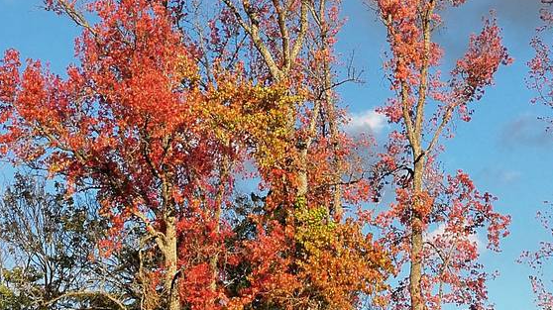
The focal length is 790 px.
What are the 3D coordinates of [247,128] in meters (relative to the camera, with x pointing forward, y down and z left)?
(21.94, -0.74, 0.81)

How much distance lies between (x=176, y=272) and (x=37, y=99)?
6.25 metres

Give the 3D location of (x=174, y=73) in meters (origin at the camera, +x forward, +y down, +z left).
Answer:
(23.04, -2.37, 2.96)

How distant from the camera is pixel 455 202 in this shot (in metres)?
22.3

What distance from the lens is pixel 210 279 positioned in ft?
79.4

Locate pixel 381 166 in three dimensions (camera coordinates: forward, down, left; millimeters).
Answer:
(23259, 350, -3073)

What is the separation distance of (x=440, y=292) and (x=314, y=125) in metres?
7.18

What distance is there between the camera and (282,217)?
22.7 meters

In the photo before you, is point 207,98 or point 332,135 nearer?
point 207,98

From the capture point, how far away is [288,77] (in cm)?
2331

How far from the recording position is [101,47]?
23.7 m

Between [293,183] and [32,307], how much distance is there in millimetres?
12245

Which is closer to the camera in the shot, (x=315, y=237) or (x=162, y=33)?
(x=315, y=237)

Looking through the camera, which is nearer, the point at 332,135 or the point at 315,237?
the point at 315,237

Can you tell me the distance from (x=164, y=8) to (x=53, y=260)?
11.3 metres

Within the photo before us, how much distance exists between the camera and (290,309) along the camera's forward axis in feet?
68.9

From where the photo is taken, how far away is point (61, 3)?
23541 mm

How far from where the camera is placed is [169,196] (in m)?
23.4

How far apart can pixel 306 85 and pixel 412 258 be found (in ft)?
21.9

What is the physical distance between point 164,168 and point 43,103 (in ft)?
12.8

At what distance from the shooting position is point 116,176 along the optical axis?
23136 millimetres
